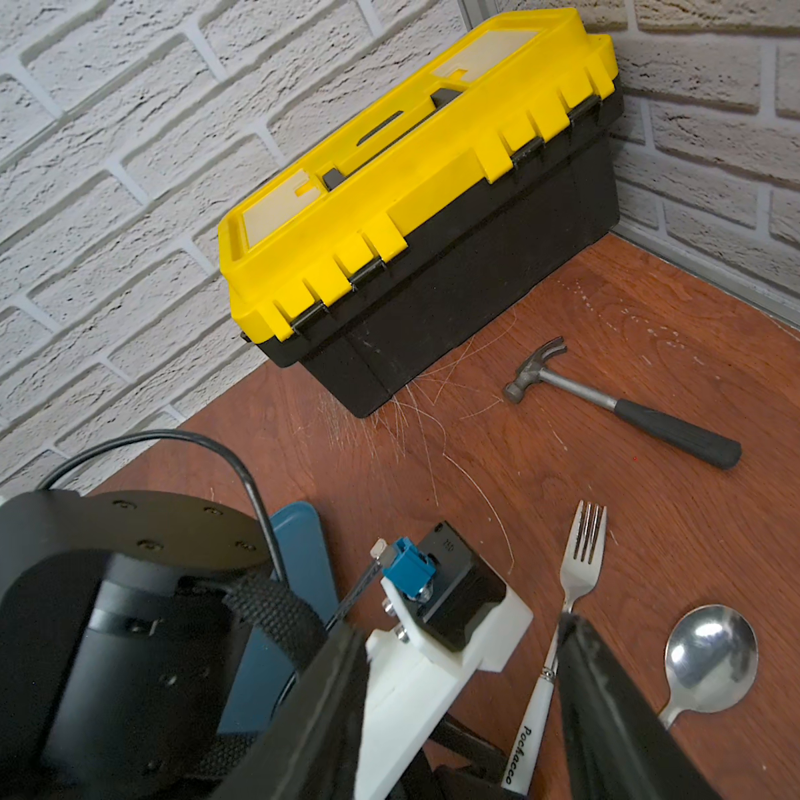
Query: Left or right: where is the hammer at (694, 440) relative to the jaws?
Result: Right
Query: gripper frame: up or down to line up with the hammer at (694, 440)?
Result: Down
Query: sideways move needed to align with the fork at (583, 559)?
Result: 7.1 cm right
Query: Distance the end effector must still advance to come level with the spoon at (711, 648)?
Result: 8.9 cm
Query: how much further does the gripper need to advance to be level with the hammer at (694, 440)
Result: 18.1 cm
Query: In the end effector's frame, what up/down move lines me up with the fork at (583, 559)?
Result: 12.5 cm down
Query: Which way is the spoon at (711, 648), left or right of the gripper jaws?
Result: Right
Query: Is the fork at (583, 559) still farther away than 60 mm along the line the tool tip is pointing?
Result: Yes
